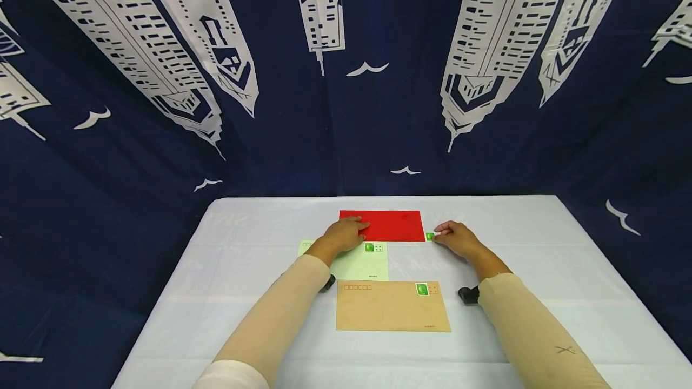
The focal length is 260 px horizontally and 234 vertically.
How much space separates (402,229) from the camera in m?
0.669

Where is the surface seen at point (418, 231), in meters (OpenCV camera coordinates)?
(0.203, 0.105, 0.661)

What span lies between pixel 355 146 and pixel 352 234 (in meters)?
0.231

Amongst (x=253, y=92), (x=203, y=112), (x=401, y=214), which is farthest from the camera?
(x=401, y=214)

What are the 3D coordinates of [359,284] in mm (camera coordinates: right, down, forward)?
(45, 220, 571)

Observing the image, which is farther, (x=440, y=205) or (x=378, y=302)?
(x=440, y=205)

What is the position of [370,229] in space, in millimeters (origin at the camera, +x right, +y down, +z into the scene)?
(84, 101, 677)

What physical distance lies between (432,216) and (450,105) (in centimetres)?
31.6

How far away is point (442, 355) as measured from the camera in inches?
18.03

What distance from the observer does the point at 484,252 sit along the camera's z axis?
49.8 centimetres

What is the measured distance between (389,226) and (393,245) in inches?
2.58

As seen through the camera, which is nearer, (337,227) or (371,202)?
(337,227)

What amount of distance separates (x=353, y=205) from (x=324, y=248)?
257 mm

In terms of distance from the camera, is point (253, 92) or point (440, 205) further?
point (440, 205)

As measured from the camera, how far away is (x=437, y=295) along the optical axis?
54.3 centimetres

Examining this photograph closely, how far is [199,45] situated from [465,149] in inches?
22.95

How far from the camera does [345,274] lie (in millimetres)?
587

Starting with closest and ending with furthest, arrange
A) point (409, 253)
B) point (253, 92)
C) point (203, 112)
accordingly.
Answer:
point (253, 92)
point (203, 112)
point (409, 253)

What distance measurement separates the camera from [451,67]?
1.534ft

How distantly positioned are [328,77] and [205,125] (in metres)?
0.290

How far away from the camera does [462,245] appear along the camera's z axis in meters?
0.537

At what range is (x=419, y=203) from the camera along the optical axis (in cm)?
73.6

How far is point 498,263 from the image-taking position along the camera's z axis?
0.477 metres
